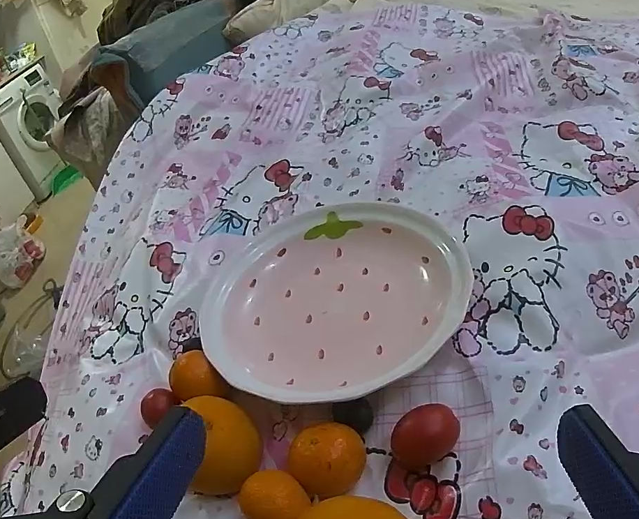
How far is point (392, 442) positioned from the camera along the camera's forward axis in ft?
0.705

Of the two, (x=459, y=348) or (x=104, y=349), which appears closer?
(x=459, y=348)

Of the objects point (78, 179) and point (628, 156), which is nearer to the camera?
point (628, 156)

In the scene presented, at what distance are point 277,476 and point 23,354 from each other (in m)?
1.431

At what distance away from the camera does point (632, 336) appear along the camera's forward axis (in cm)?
22.1

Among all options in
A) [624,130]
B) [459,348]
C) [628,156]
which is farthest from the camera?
[624,130]

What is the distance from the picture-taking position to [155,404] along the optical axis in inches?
10.52

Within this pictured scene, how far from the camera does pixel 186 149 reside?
1.795 feet

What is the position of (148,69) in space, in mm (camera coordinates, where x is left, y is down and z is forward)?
(260, -280, 558)

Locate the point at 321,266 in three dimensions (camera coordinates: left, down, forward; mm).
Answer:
(-2, 6, 363)

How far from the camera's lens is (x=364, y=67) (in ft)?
1.910

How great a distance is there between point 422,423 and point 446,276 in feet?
0.397

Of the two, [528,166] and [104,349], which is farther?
[528,166]

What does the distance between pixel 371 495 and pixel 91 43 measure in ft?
11.376

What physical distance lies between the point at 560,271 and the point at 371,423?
16.5 cm

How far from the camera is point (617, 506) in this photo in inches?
2.35

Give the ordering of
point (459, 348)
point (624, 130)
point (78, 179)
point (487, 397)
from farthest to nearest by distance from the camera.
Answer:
point (78, 179), point (624, 130), point (459, 348), point (487, 397)

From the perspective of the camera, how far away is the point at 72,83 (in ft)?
3.149

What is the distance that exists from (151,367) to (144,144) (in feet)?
1.144

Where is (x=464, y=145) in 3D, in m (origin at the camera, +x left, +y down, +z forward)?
(-0.148, -0.122, 0.422)

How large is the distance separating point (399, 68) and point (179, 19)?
1.334 feet

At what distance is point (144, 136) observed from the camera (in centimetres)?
54.9

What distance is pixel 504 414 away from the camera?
21.2cm
